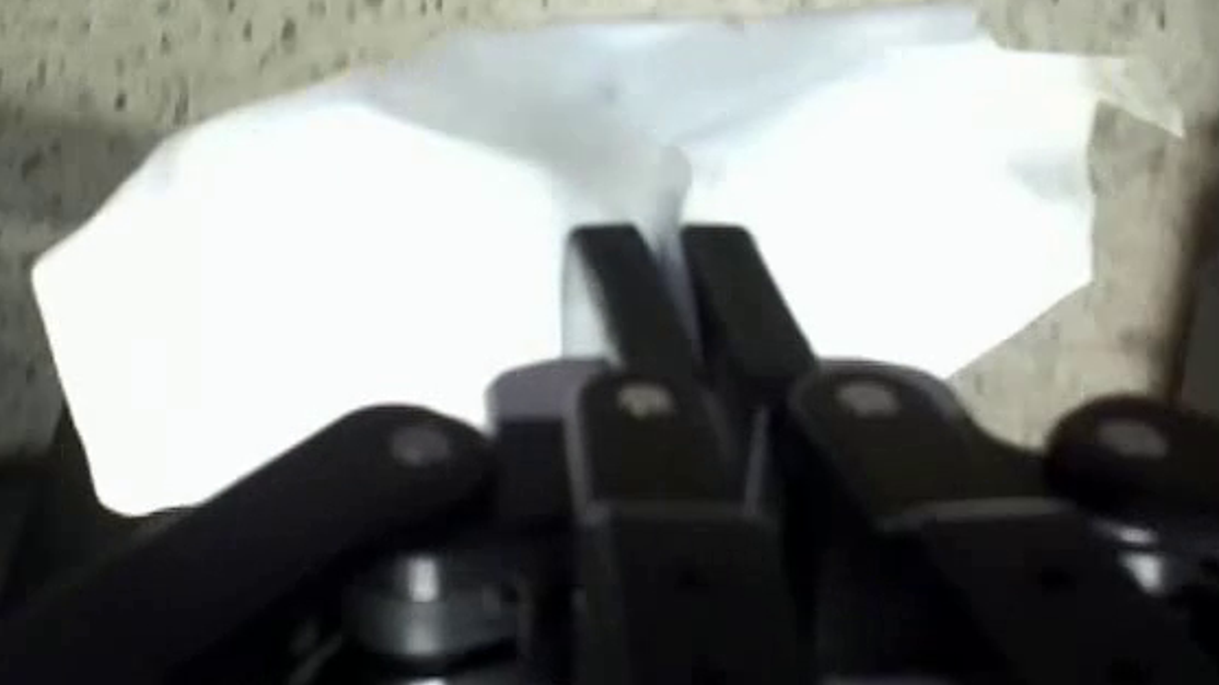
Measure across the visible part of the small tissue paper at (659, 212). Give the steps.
Real size ≈ 13.2 cm
Edges: (39, 316), (1095, 139)
Size in the image = √((1095 − 39)² + (316 − 139)²) = 1071 px
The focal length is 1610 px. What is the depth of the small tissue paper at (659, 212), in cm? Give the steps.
Depth = focal length × real size ÷ size in the image = 1610 × 13.2 ÷ 1071 = 19.8 cm
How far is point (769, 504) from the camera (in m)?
0.14
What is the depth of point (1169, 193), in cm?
35.6
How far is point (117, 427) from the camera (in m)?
0.20
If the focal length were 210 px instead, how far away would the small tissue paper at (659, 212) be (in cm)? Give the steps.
Depth = focal length × real size ÷ size in the image = 210 × 13.2 ÷ 1071 = 2.6 cm
